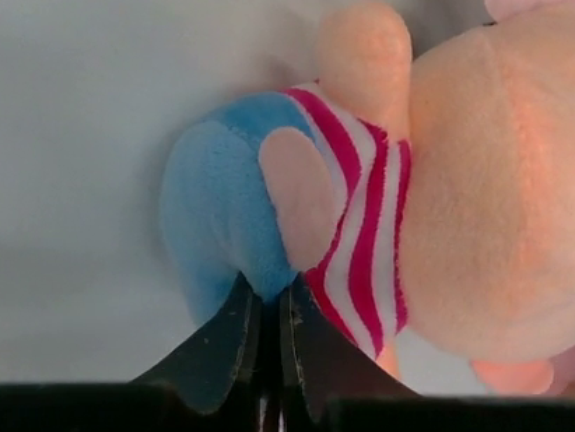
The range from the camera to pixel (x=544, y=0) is 15.7 centimetres.
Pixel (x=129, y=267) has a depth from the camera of 16.8 centimetres.
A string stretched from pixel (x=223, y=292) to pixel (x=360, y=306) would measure 4.1 centimetres.
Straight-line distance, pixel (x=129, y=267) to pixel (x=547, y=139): 12.4 centimetres.
